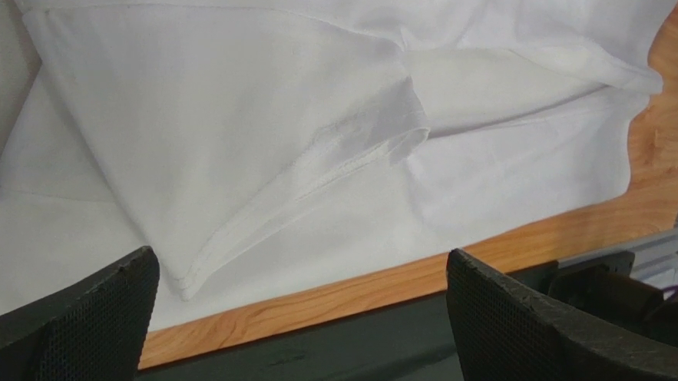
[INFO] the white cloth seen at [263, 41] sideways distance from gripper: 2.0 centimetres left.
[INFO] the white cloth seen at [263, 41] axial distance ahead of gripper: 12.9 centimetres.
